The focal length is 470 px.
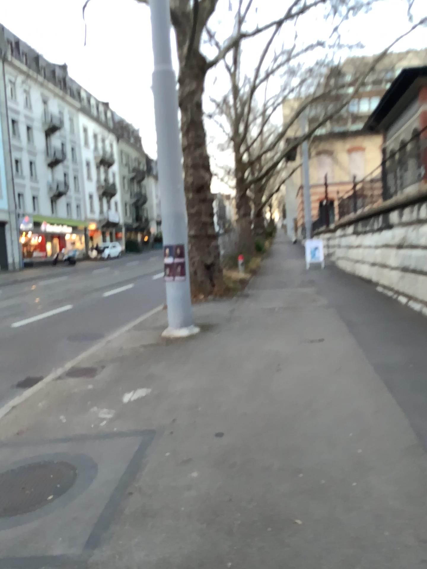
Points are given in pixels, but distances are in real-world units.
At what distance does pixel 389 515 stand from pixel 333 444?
0.87 meters

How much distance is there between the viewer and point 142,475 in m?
3.20

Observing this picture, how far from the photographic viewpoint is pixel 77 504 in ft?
9.61

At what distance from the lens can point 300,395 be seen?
14.4 ft

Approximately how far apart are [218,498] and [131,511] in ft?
1.71

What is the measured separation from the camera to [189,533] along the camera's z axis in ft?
8.24

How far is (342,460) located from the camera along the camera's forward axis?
10.3 feet

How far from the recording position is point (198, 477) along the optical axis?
3088mm

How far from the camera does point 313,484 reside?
2883mm

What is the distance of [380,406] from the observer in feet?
13.0

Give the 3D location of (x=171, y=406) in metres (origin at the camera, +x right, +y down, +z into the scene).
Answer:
(-0.39, 1.22, 4.43)

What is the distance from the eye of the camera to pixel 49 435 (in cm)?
402

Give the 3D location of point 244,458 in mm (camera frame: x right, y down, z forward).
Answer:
(226, 1268, 3303)

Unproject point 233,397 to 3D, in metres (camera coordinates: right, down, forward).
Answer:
(0.20, 1.15, 4.51)
